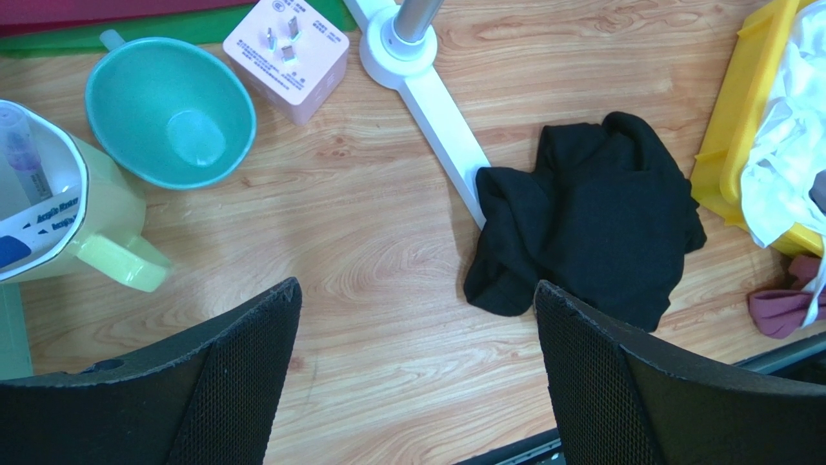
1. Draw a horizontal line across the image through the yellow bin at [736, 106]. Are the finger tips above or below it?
Below
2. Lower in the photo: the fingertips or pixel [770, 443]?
Pixel [770, 443]
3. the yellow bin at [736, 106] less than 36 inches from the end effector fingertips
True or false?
True
